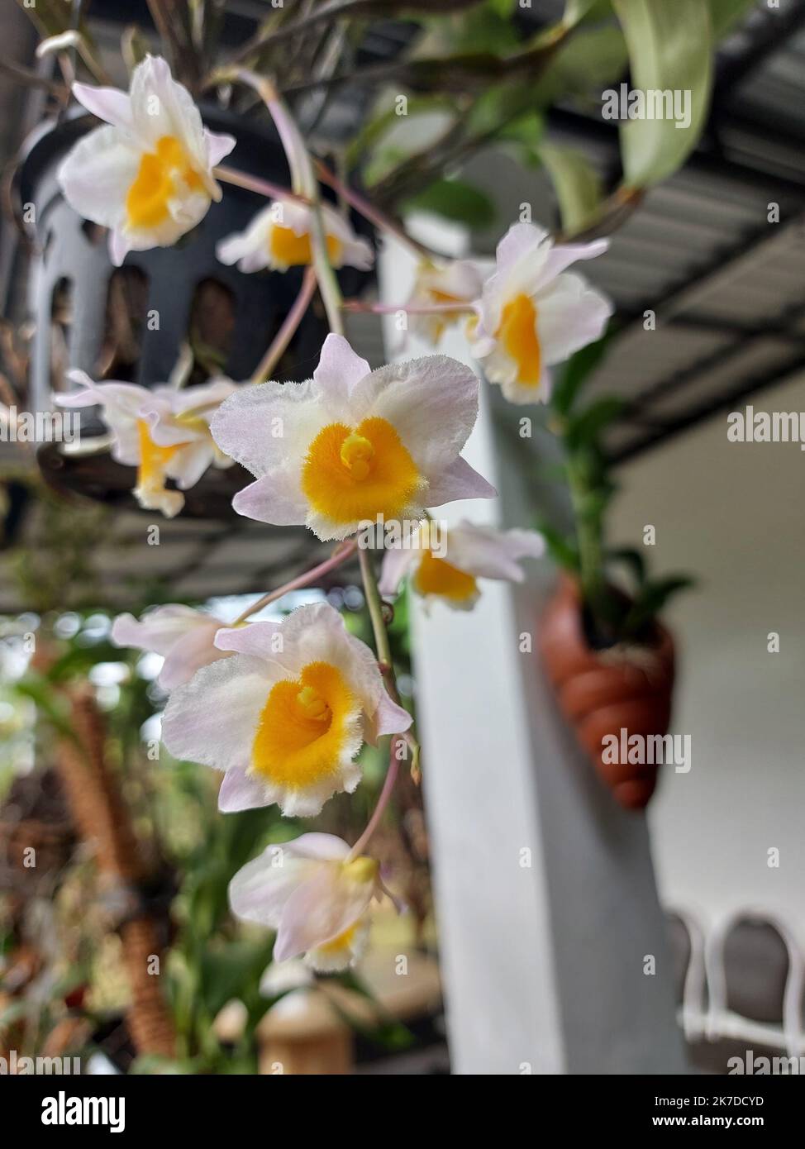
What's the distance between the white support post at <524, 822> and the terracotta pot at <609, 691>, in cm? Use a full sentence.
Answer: The distance from the white support post at <524, 822> to the terracotta pot at <609, 691> is 13.9 centimeters.
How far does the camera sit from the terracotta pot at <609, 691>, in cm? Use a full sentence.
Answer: The distance from the camera to the terracotta pot at <609, 691> comes out to 89.8 centimeters.
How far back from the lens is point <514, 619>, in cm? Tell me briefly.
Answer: The z-distance from the camera to point <514, 619> is 99.6 centimeters.
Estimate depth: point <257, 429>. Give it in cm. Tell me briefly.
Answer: Point <257, 429> is at a depth of 38.2 centimeters.
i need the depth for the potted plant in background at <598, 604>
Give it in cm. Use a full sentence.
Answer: In camera coordinates, the potted plant in background at <598, 604> has a depth of 97.0 centimeters.
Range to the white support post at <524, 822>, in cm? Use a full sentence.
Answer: In this image, the depth of the white support post at <524, 822> is roughly 94.3 centimeters.
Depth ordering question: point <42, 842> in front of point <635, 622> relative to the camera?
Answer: No
